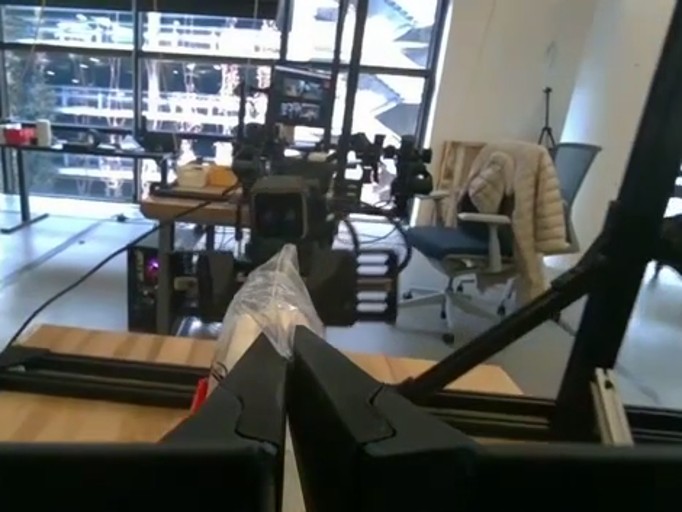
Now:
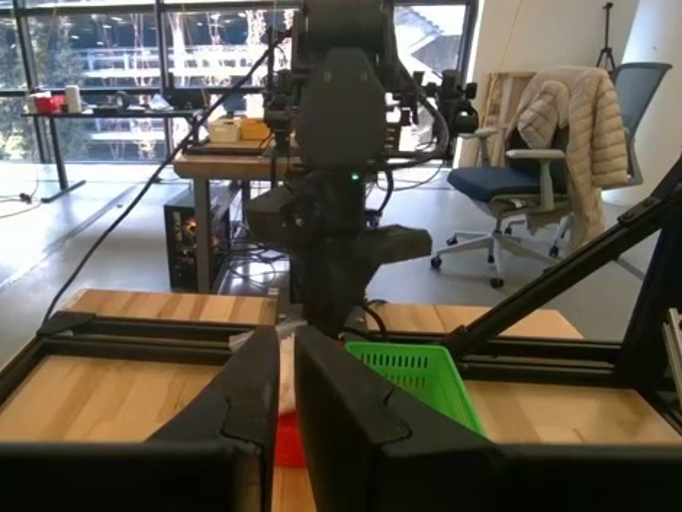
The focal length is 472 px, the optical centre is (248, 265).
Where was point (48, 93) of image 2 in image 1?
[18, 125]
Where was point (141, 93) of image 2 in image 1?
[113, 133]
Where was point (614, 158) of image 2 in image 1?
[554, 227]
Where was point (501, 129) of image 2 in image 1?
[453, 193]
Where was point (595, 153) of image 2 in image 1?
[537, 220]
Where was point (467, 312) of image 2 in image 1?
[416, 365]
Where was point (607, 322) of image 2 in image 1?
[543, 379]
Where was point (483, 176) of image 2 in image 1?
[438, 235]
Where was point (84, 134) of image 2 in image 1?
[52, 167]
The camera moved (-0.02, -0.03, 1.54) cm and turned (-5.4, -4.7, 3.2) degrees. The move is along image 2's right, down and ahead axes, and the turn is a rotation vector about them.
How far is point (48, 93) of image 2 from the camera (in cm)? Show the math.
Match in image 1: (18, 125)
Lens distortion: small
Corrected for the turn = (18, 125) rotated by (5.4, 4.7, -3.2) degrees = (49, 93)
Parallax in x = 49 - 48 = 1 px, too small to triangulate
Depth: about 418.2 cm
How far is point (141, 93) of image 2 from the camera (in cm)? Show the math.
Match in image 1: (113, 133)
Lens distortion: small
Corrected for the turn = (113, 133) rotated by (5.4, 4.7, -3.2) degrees = (142, 94)
Parallax in x = 142 - 141 = 1 px, too small to triangulate
Depth: about 446.4 cm
